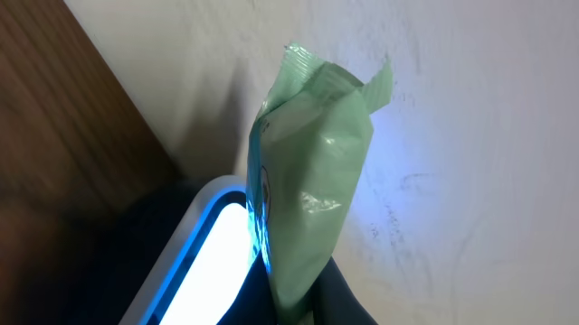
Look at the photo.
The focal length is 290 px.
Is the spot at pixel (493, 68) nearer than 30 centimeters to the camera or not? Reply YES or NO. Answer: YES.
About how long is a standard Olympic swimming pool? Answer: 50 metres
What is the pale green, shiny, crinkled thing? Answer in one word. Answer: Packet
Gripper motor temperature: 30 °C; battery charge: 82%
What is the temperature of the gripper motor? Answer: 30 °C
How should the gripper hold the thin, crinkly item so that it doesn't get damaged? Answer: Gently, without squeezing hard
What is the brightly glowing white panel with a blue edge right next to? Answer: The pale green packet
